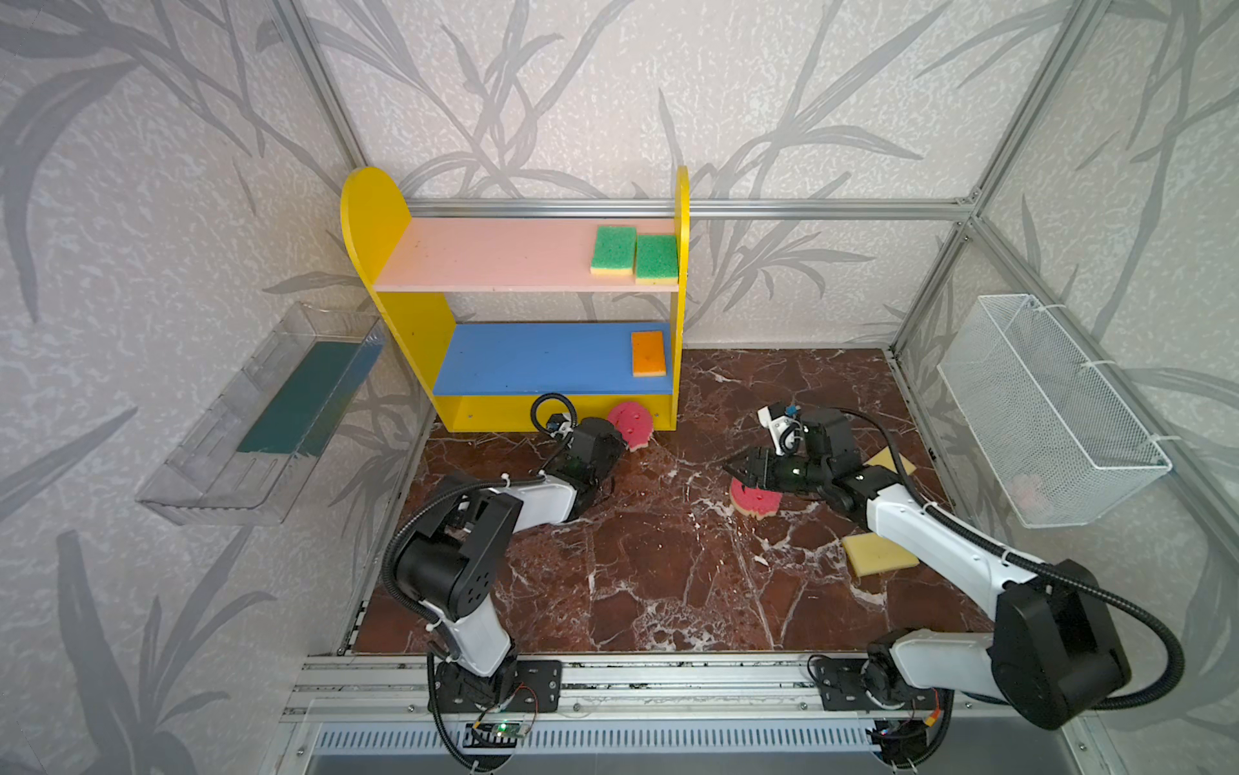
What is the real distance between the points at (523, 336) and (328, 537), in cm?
52.0
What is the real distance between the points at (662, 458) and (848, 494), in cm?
46.7
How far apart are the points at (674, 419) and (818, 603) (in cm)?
45.0
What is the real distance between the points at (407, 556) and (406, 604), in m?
0.05
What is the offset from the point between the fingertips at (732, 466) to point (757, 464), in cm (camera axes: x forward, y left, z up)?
-8.5, -2.6, 1.8
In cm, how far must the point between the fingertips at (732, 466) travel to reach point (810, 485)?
16.1
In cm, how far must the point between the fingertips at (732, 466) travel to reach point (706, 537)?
16.8
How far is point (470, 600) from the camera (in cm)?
48.3
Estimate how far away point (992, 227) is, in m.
0.95
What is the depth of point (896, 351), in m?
1.26
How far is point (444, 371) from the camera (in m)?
1.00
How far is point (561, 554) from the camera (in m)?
0.90
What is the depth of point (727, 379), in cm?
117.7
